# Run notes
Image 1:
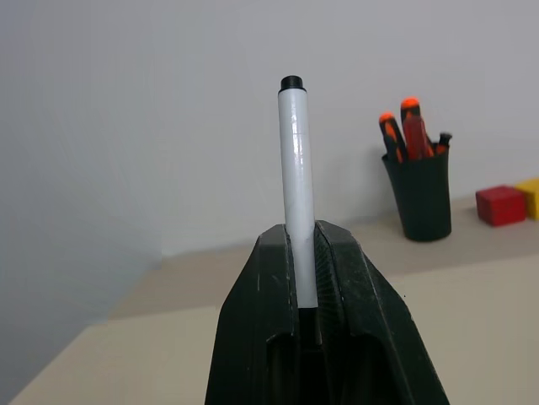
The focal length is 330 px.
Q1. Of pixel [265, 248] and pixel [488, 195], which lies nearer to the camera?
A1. pixel [265, 248]

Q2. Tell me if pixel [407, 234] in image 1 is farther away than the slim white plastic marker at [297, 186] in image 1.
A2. yes

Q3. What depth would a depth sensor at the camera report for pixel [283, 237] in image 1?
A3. 3.4 inches

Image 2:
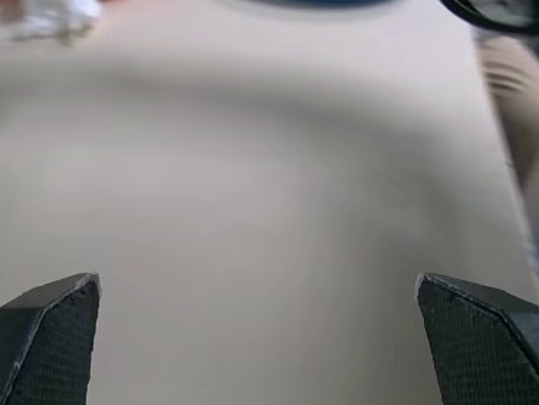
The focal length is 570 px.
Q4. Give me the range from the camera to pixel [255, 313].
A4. 8.6 inches

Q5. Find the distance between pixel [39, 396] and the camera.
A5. 2.6 inches

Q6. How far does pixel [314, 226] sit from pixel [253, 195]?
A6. 1.3 inches

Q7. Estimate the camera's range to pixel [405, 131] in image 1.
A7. 15.9 inches

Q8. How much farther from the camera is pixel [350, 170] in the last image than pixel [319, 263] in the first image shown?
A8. 8.7 inches

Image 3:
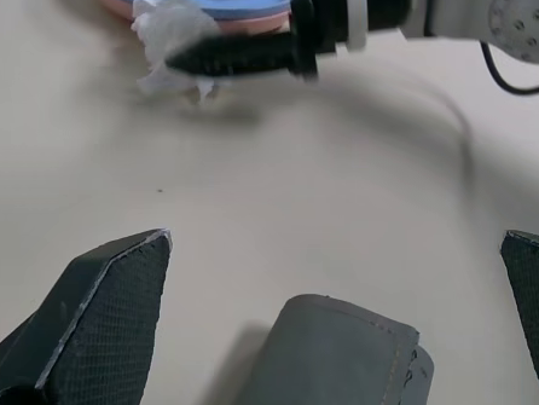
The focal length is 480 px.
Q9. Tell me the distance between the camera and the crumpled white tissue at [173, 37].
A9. 12.0 inches

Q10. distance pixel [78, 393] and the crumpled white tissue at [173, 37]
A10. 10.9 inches

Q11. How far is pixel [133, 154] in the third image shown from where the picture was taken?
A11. 10.7 inches

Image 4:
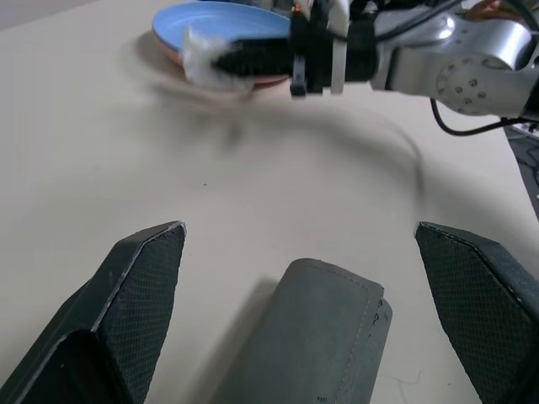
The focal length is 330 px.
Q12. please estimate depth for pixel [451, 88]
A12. 10.2 inches

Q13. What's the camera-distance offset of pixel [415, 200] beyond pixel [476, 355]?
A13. 8.4 inches

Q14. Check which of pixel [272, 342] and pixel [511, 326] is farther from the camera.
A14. pixel [272, 342]

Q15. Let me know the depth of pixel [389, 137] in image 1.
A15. 16.6 inches

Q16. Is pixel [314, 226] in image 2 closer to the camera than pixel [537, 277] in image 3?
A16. no

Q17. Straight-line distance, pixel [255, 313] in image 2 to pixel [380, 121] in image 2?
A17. 6.8 inches

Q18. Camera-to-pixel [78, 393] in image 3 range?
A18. 2.5 inches

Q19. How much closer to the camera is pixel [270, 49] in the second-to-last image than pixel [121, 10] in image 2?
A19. 7.2 inches

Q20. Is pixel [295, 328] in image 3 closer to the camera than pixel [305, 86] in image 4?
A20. yes

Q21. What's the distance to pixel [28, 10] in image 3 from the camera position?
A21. 14.6 inches

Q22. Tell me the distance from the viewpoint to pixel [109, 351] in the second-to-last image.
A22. 2.9 inches

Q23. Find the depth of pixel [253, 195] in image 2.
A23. 10.9 inches

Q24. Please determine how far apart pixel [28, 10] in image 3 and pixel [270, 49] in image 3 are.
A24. 8.6 inches

